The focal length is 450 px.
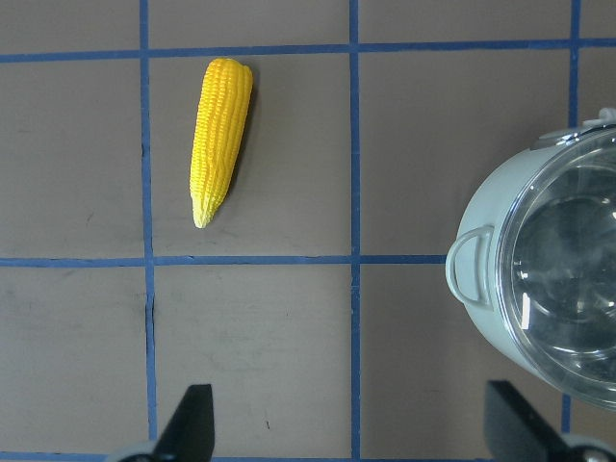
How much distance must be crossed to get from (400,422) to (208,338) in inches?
9.53

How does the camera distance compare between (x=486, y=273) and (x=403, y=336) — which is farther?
(x=403, y=336)

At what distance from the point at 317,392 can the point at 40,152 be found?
0.424 metres

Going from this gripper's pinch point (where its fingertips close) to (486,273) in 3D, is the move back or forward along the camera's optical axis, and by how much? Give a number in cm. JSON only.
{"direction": "forward", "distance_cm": 22.2}

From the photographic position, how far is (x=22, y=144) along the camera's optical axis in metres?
0.517

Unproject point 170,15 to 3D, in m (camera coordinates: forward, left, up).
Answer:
(0.504, 0.160, 0.243)

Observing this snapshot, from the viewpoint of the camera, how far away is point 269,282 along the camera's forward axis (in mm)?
512

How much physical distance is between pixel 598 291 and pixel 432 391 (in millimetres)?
203

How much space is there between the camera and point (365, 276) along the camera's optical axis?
0.506 meters

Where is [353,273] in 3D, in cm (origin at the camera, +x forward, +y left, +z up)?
(50.7, -4.7, -5.0)

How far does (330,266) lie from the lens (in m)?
0.508

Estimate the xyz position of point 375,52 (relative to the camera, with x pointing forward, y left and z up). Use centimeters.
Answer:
(49.5, -7.1, 19.8)

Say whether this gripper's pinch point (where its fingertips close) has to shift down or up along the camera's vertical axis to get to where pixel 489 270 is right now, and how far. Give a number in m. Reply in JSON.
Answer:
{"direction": "up", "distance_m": 0.024}

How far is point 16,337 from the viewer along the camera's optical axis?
0.527 metres

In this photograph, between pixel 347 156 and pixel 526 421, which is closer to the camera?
pixel 526 421

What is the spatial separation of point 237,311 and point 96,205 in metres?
0.204

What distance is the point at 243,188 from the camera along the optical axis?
51.0cm

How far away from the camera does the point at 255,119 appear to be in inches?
19.92

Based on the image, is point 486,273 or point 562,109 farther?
point 562,109

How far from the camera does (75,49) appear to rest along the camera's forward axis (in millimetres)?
509

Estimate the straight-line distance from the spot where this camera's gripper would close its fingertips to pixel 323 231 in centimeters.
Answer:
35.1

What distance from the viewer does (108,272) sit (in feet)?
1.704

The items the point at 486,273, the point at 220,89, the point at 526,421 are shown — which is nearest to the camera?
the point at 526,421

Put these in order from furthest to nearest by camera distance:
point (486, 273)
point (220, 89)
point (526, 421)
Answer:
point (220, 89) → point (486, 273) → point (526, 421)

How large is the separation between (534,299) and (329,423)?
0.265 meters

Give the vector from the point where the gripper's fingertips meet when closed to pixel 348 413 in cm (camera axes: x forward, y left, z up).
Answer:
(35.3, -3.1, -15.3)

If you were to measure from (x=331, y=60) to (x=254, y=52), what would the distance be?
3.44 inches
